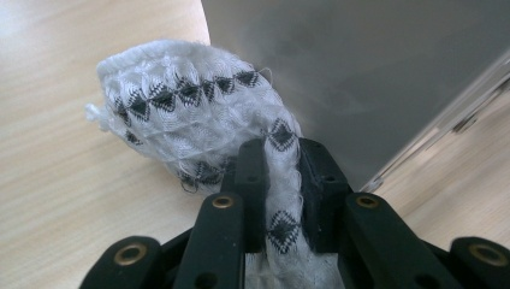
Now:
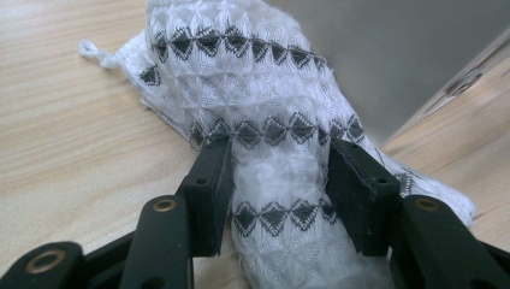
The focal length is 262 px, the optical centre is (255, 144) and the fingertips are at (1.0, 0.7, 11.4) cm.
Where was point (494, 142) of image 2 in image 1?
[432, 200]
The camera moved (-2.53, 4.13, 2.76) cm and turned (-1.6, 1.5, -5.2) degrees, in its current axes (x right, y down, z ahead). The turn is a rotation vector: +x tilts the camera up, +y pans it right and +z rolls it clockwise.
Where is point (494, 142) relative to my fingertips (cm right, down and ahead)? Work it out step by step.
Match in image 1: (432, 200)
Lens distortion: small
With the camera's turn undone = (432, 200) rotated by (1.6, -1.5, 5.2) degrees = (416, 207)
Parallax in x = 416 - 494 = -78 px
Pixels from centre = 416 - 255 = 161 px
Depth = (focal length × move right - pixels from centre × move ahead) / parallax = (262 × (-2.53) - 161 × 2.76) / (-78) = (-662.86 - 444.36) / (-78) = -1107.22 / (-78) = 14.2 cm
Right of the camera = (x - centre x) × depth / focal length = (494 - 255) × 14.2 / 262 = 13.0 cm
Down from the camera = (y - centre y) × depth / focal length = (142 - 144) × 14.2 / 262 = -0.1 cm
Offset = (right, down, depth) - fingertips = (13.0, -0.1, 14.2) - (1.0, 0.7, 11.4) = (12.0, -0.8, 2.8) cm
Would closing now pinch that exact spot? no
